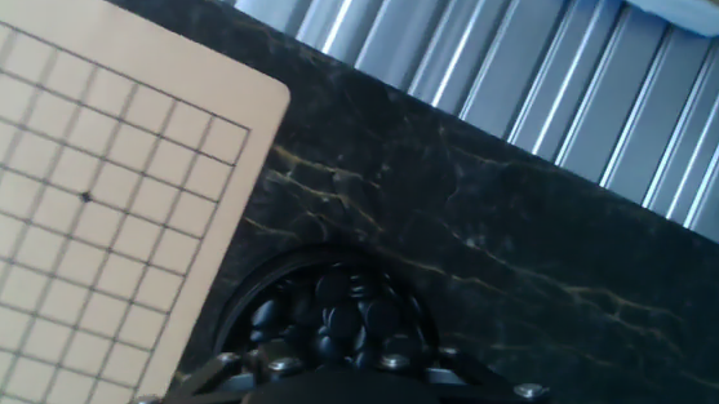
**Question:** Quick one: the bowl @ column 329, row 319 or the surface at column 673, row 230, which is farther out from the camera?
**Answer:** the surface at column 673, row 230

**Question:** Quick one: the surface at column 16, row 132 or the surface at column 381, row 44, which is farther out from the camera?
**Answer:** the surface at column 381, row 44

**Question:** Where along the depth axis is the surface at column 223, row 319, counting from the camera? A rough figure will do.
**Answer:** 31 centimeters

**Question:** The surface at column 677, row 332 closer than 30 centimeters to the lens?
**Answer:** nope

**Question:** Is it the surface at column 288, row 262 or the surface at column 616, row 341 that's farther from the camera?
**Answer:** the surface at column 616, row 341

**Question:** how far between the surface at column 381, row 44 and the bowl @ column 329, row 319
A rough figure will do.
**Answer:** 17 centimeters

